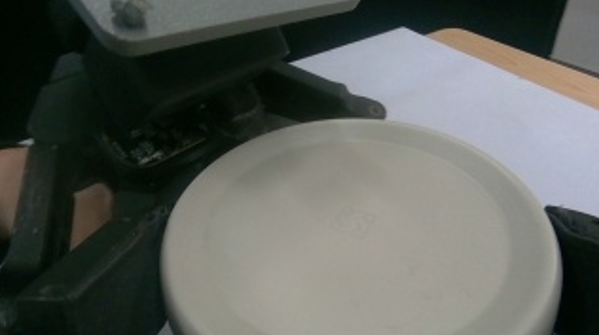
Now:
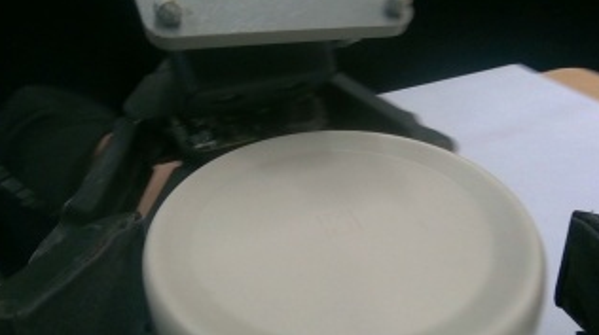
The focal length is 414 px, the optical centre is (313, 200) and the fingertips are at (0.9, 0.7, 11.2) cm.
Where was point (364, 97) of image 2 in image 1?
[299, 76]
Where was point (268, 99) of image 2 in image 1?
[210, 94]
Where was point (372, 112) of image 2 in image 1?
[306, 89]
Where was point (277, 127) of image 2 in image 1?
[224, 123]
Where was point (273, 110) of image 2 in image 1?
[211, 104]
